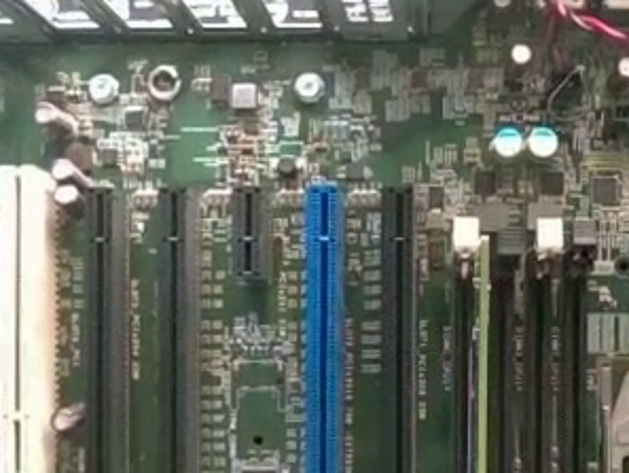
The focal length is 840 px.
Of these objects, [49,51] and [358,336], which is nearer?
[358,336]

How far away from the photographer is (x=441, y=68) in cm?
24.1

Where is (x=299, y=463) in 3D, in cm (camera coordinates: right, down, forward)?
(-0.4, 6.4, 23.2)

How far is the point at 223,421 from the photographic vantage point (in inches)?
9.33

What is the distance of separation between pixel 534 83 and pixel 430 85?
1.15 inches

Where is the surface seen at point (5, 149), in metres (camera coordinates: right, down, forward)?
(-0.087, -0.024, 0.256)

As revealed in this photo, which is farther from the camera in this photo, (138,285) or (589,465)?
(138,285)

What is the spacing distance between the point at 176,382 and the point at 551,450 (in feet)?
0.347

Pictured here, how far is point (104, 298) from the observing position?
0.238m

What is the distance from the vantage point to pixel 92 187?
0.241 m

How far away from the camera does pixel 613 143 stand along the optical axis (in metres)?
0.230

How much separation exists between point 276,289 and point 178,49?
74 millimetres

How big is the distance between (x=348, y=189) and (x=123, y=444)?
0.095 m

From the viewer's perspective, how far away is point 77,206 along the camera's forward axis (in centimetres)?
24.4

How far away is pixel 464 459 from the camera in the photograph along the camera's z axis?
0.224 metres

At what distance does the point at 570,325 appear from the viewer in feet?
0.732

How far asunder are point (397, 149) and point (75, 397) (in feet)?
0.377

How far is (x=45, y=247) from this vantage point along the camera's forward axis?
0.243m

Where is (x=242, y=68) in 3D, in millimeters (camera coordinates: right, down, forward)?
(-19, -47, 250)

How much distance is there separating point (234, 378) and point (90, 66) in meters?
0.098

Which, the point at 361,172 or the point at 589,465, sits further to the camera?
the point at 361,172
